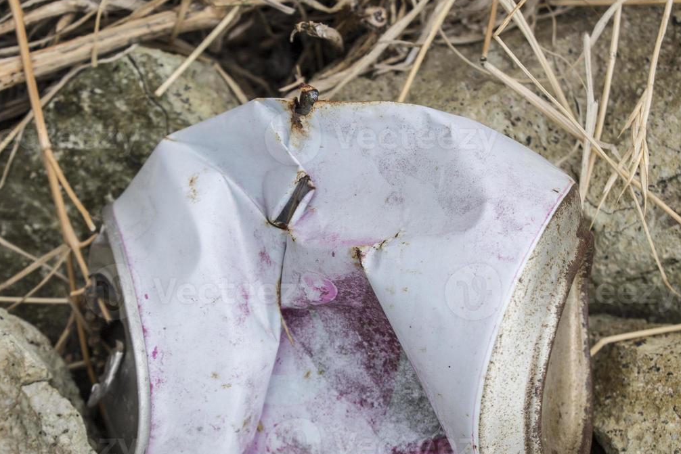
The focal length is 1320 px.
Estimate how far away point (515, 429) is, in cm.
20.3
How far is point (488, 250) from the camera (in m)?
0.20
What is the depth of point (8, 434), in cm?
23.2
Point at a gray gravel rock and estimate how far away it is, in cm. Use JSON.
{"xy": [88, 160], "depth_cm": 25.4}
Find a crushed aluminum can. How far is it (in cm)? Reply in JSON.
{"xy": [346, 333], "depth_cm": 22.6}
